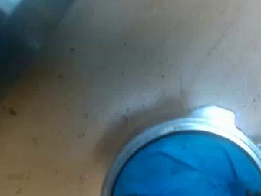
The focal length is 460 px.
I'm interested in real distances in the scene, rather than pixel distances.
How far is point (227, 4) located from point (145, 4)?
33mm

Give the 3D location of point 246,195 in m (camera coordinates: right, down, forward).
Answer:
(0.030, 0.025, 0.116)

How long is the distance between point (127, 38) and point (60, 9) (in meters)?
0.028

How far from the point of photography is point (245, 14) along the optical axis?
0.190m

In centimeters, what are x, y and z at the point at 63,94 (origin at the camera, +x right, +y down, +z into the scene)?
(-2.6, -0.1, 18.5)

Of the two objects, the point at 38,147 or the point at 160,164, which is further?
the point at 38,147

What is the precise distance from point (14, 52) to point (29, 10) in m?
0.016

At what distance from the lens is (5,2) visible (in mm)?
136

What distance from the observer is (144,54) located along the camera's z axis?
18.7 centimetres

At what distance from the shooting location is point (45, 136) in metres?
0.184

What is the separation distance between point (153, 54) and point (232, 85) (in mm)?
34

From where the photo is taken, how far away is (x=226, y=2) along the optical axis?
189 millimetres

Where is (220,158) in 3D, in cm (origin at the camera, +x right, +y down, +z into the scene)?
(2.6, 1.8, 13.2)

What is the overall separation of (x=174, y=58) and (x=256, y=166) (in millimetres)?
61

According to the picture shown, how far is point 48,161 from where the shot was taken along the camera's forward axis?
0.184m

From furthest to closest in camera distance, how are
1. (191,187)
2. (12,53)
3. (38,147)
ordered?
(38,147), (12,53), (191,187)

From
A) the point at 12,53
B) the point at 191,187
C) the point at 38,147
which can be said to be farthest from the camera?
the point at 38,147

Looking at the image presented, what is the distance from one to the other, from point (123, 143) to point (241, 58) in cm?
6.0

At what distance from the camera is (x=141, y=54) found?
7.36 inches

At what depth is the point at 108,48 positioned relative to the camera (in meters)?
0.186

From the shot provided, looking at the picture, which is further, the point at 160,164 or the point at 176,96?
the point at 176,96

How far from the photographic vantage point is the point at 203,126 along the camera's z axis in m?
0.147

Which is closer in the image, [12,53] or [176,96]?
[12,53]
